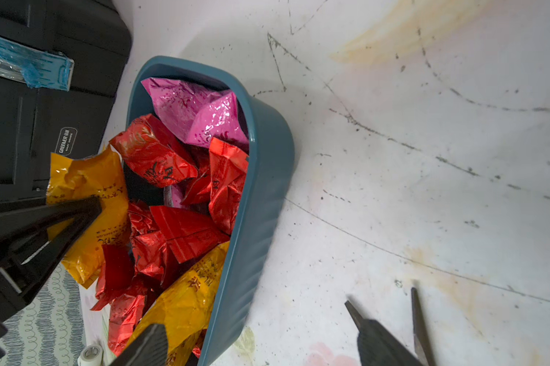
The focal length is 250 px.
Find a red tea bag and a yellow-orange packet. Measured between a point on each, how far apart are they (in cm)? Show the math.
Red tea bag: at (147, 146), depth ~ 19.8 cm
Yellow-orange packet: at (181, 308), depth ~ 17.5 cm
Offset in the image plane ~ 11.8 cm
Depth offset = 19.8 - 17.5 = 2.3 cm
Straight-line distance = sqrt(offset in the image plane**2 + depth offset**2) = sqrt(11.8**2 + 2.3**2) = 12.0 cm
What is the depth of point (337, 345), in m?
0.18
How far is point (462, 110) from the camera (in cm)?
13.1
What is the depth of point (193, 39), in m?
0.27
